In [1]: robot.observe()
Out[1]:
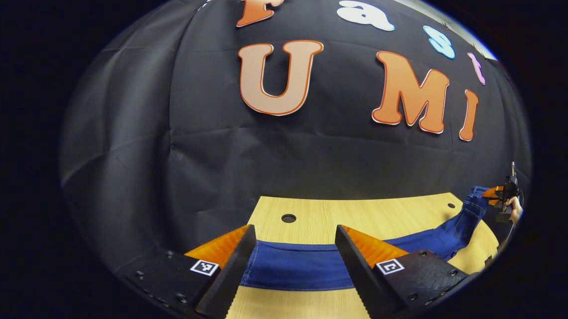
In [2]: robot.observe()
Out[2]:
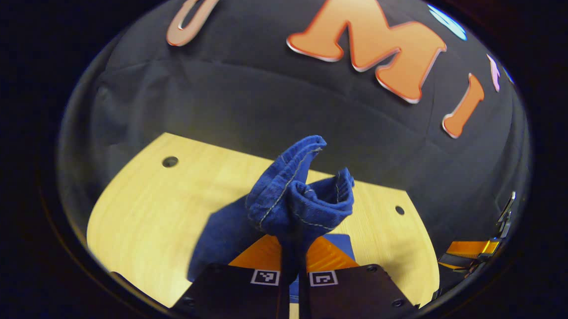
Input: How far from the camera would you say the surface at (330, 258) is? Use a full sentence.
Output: The range from the camera to the surface at (330, 258) is 0.08 m.
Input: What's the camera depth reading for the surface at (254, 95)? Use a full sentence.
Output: From the viewpoint of this photo, the surface at (254, 95) is 0.37 m away.
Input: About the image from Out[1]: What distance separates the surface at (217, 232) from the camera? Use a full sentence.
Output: Looking through the camera, the surface at (217, 232) is about 0.33 m away.
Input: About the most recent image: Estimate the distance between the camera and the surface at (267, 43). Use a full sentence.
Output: In camera coordinates, the surface at (267, 43) has a depth of 0.26 m.
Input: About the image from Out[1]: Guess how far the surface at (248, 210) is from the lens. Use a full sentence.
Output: The surface at (248, 210) lies at roughly 0.33 m from the camera.
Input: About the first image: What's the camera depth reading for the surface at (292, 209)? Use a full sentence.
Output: The camera sees the surface at (292, 209) at a depth of 0.29 m.
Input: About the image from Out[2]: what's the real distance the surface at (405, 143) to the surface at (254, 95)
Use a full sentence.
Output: From the surface at (405, 143) to the surface at (254, 95) it is 0.47 m.
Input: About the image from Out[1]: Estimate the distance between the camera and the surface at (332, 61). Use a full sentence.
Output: The z-distance from the camera to the surface at (332, 61) is 0.18 m.
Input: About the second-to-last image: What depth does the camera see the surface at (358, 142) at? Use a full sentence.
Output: The distance from the camera to the surface at (358, 142) is 0.25 m.
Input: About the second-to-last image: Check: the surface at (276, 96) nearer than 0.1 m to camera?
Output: No
